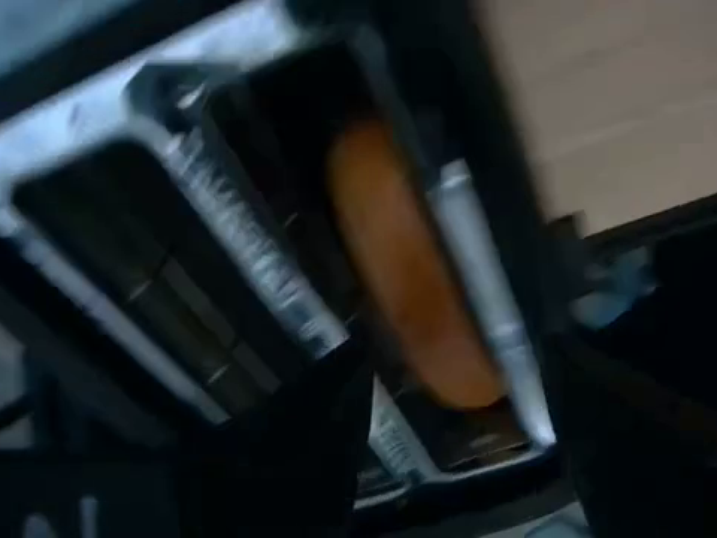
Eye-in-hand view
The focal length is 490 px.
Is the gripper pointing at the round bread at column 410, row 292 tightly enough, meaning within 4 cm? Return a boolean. True
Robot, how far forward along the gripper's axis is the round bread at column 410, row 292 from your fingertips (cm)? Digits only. 1.2
